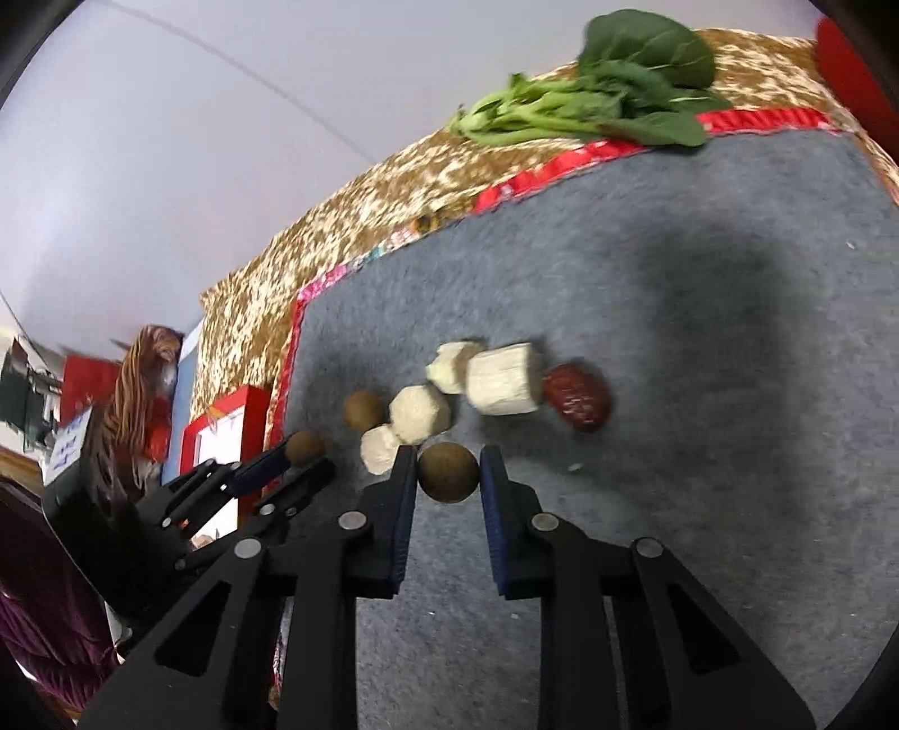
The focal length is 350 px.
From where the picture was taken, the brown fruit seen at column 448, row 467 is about 11.0 centimeters away.
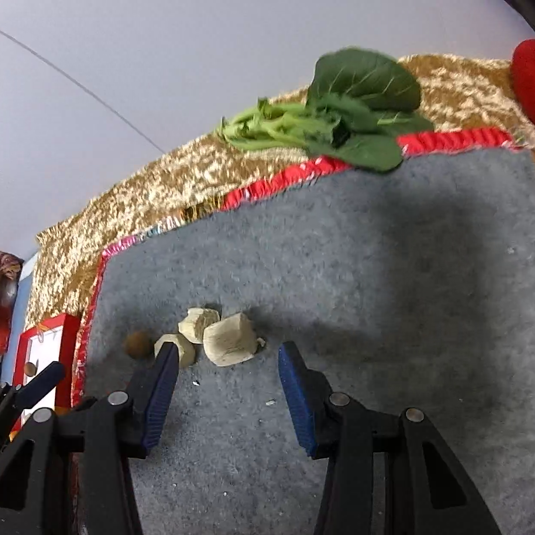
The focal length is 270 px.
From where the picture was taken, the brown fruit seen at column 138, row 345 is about 18.5 centimeters away.
